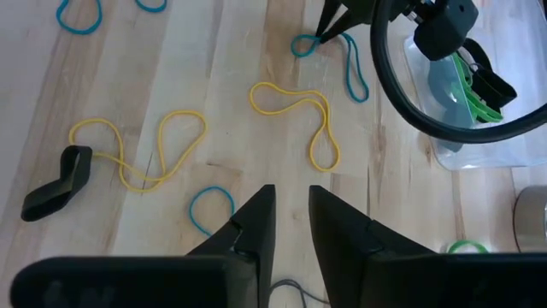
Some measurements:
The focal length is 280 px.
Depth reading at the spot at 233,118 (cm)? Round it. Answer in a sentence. I'd say 26 centimeters.
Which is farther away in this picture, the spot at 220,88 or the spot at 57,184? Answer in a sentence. The spot at 220,88 is the more distant one.
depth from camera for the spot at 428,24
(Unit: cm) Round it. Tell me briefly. 22 centimeters or so.
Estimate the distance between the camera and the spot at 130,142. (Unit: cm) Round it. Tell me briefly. Somewhere near 22 centimeters.
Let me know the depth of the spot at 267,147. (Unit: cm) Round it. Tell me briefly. 26 centimeters from the camera.
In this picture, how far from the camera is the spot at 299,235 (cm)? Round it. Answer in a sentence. It's about 25 centimeters away.
